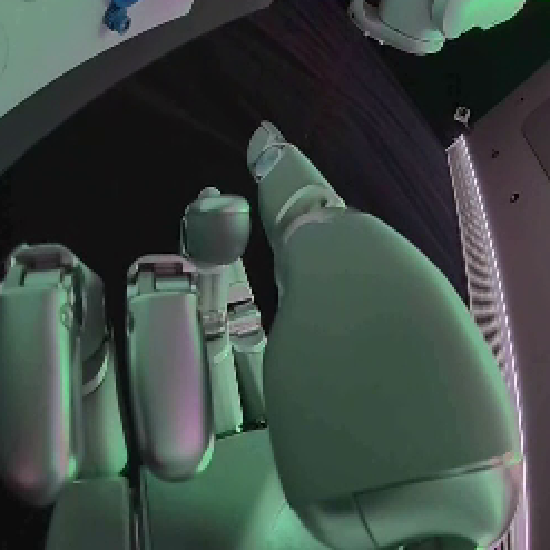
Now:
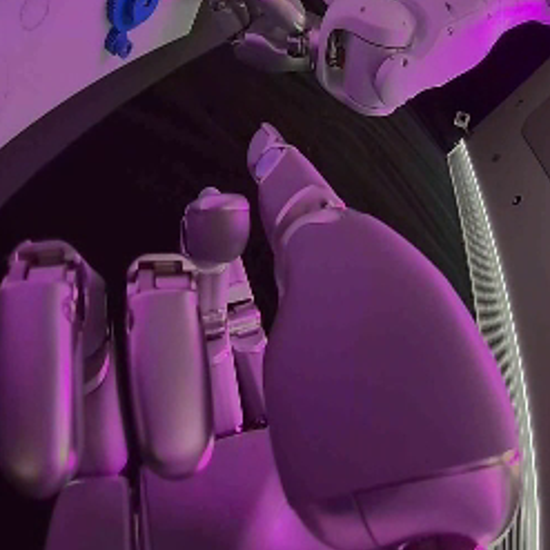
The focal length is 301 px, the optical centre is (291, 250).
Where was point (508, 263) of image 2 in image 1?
[504, 261]
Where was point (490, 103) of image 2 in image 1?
[491, 100]
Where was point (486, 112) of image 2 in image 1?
[487, 108]
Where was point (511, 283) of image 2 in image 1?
[506, 282]
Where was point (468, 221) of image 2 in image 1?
[466, 218]
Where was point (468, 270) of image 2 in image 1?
[464, 266]
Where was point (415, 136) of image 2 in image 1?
[415, 131]
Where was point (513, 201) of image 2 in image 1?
[510, 198]
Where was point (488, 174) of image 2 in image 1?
[487, 171]
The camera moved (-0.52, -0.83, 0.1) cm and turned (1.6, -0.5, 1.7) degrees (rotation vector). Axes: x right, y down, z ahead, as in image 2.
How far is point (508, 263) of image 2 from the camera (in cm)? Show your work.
Match in image 1: (504, 261)
Lens distortion: too large to triangulate
Depth by eye ≈ 161.0 cm
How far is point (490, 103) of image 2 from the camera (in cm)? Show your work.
Match in image 1: (491, 100)
Lens distortion: too large to triangulate
Depth by eye ≈ 245.2 cm
